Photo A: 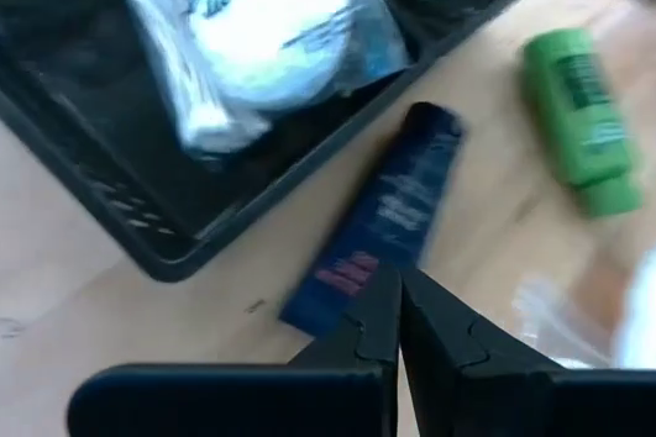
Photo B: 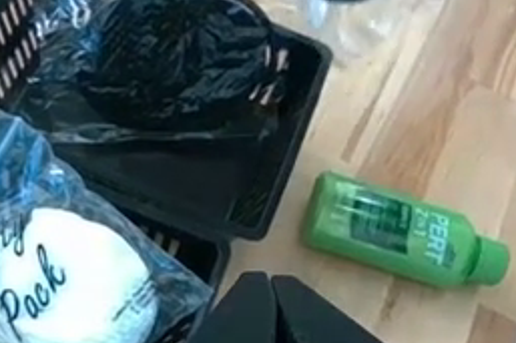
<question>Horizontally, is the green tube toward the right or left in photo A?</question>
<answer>Right.</answer>
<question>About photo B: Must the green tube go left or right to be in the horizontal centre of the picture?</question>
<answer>Left.</answer>
